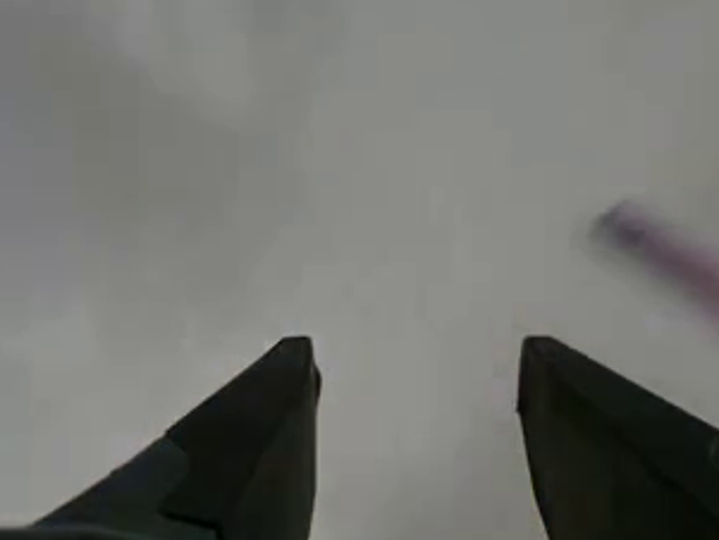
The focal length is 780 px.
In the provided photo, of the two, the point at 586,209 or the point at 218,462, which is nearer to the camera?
the point at 218,462

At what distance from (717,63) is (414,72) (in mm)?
103

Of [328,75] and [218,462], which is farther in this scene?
[328,75]

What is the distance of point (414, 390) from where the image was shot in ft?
0.77

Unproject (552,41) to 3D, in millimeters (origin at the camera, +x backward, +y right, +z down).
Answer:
(-273, 69, -81)

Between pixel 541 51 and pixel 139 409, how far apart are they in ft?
0.60

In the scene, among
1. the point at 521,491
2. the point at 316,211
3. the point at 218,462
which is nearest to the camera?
the point at 218,462

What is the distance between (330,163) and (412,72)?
1.79 inches

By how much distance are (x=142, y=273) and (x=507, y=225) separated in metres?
0.12

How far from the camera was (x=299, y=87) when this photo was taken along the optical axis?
28.0 cm

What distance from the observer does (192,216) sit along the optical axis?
26.6 centimetres

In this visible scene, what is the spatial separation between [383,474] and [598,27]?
0.17m

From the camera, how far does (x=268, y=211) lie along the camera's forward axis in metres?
0.26

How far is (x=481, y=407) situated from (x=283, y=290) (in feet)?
0.24

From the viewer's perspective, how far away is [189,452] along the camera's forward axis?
7.2cm

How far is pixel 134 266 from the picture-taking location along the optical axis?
26.1 centimetres

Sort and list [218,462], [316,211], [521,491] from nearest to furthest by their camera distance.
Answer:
1. [218,462]
2. [521,491]
3. [316,211]

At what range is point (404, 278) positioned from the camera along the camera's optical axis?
0.25 m

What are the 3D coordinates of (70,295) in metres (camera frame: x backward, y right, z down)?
(-0.260, -0.098, 0.008)

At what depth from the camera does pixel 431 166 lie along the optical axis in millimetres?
261

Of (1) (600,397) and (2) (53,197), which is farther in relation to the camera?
(2) (53,197)

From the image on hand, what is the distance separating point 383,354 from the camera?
9.41 inches

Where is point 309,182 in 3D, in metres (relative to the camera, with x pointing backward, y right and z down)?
(-0.265, -0.017, -0.030)
